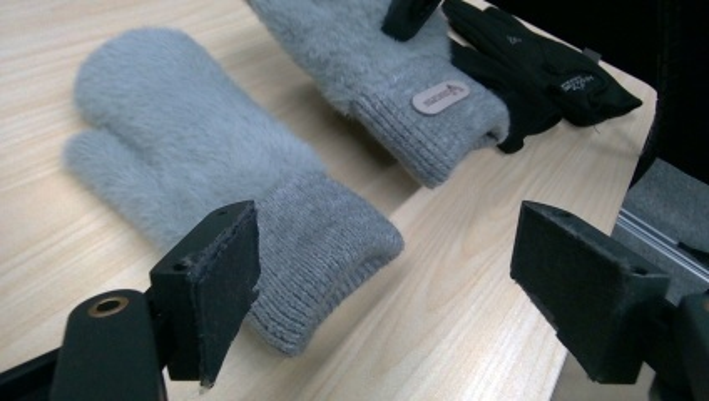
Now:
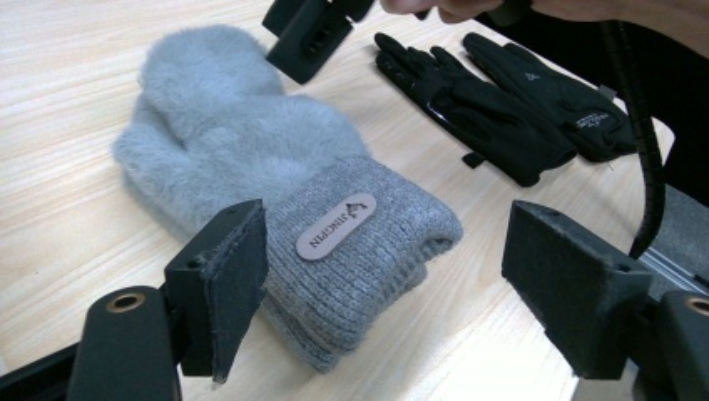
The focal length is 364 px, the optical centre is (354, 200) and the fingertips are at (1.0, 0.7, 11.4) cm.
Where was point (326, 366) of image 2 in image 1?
[293, 349]
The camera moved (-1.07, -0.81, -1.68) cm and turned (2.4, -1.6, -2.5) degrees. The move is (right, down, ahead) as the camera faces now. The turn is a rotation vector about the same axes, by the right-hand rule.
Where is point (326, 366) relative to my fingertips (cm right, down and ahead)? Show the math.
Match in image 1: (293, 349)
Lens distortion: small
With the camera's turn undone = (293, 349) rotated by (-2.4, 1.6, 2.5) degrees = (296, 364)
Shift in x = 296 - 326 = -30 px
Pixels from centre = 296 - 354 = -58 px
Depth = (focal length · move right - pixels from centre · move ahead) / shift = (364 · (-1.07) - (-58) · (-1.68)) / (-30) = (-389.48 - 97.44) / (-30) = -486.92 / (-30) = 16.2 cm
Right of the camera = (x - centre x) · depth / focal length = (326 - 354) · 16.2 / 364 = -1.2 cm
Down from the camera = (y - centre y) · depth / focal length = (366 - 200) · 16.2 / 364 = 7.4 cm
From the fingertips = (right, down, depth) - fingertips = (-1.2, 7.4, 16.2) - (1.0, 0.7, 11.4) = (-2.2, 6.7, 4.8) cm
If I closed now, would that point be between the fingertips? no
